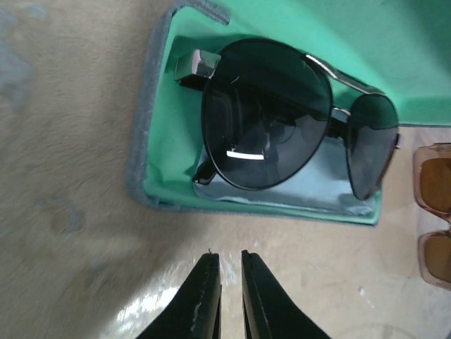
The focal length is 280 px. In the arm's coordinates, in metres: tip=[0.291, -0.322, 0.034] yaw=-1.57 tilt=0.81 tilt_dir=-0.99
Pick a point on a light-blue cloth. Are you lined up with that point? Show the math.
Light-blue cloth: at (320, 187)
Spot straight below the gripper: (197, 254)
Offset right in the image ~ 0.075 m
Offset up in the image ~ 0.022 m
Image right, in the arm's axes = (cos(yaw), sin(yaw)) = (cos(-1.57), sin(-1.57)) = (0.001, -1.000)
Image up, in the arm's axes = (-sin(yaw), cos(yaw)) = (1.000, 0.001)
Move = offset right * image right + offset up * image up = 0.075 * (0.001, -1.000) + 0.022 * (1.000, 0.001) = (0.022, -0.075) m
Target = tip + move = (0.291, -0.322) + (0.022, -0.075) = (0.313, -0.397) m
Distance to move = sqrt(0.022**2 + (-0.075)**2) = 0.078 m
Lined up (within 0.02 m)? 0.078 >= 0.02, so no
